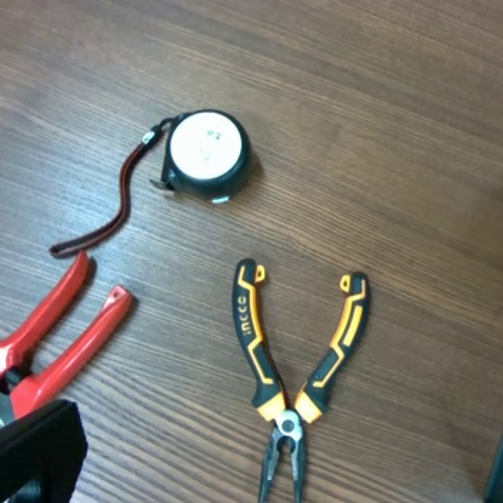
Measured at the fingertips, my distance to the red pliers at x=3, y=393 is 10.2 inches.
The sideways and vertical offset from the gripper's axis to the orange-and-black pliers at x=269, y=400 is 0.8 inches left and 5.3 inches down.
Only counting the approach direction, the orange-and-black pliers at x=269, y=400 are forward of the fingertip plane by 5.9 inches.
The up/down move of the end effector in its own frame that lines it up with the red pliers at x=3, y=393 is 4.8 inches down.
